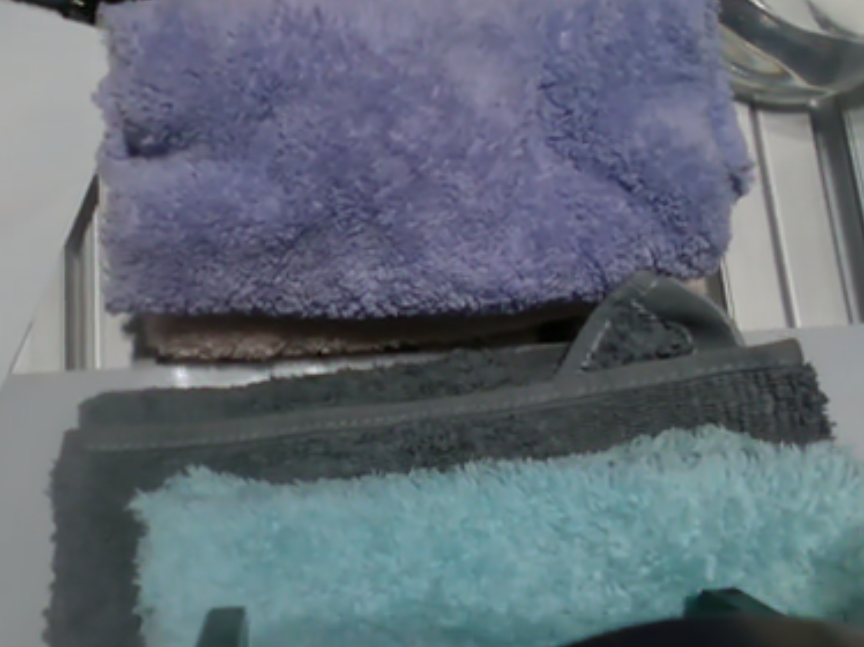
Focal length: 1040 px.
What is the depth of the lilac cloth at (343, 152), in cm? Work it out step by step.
True size ≈ 15.5 cm
Edges: (99, 162), (739, 137)
Size in pixels = √((739 − 99)² + (162 − 137)²) = 640 px
Depth = focal length × true size ÷ size in pixels = 1040 × 15.5 ÷ 640 = 25.2 cm
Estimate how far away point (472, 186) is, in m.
0.248
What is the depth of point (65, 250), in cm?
31.1
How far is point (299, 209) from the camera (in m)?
0.245
